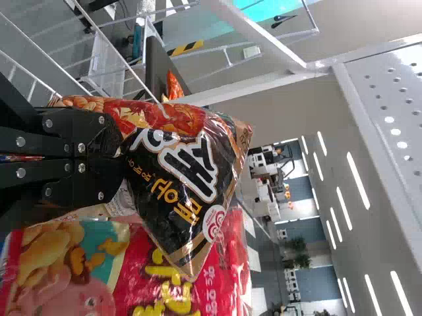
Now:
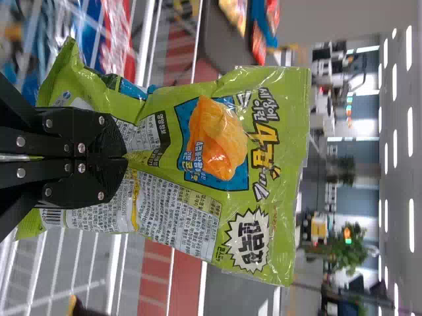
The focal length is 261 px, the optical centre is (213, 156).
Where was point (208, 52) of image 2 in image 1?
hidden
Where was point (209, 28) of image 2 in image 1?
hidden
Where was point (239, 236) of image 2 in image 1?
out of view
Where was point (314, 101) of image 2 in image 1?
[256, 189]
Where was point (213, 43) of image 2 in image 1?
hidden
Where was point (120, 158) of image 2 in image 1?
moved
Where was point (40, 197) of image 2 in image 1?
on the gripper
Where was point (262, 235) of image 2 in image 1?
out of view
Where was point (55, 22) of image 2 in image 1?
out of view
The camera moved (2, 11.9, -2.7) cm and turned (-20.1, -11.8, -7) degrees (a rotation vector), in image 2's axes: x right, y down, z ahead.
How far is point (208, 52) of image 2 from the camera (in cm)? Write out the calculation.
In image 1: hidden, so can't triangulate
Estimated depth ≈ 97.4 cm
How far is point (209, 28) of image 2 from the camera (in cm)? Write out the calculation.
In image 1: hidden, so can't triangulate
Estimated depth ≈ 95.6 cm
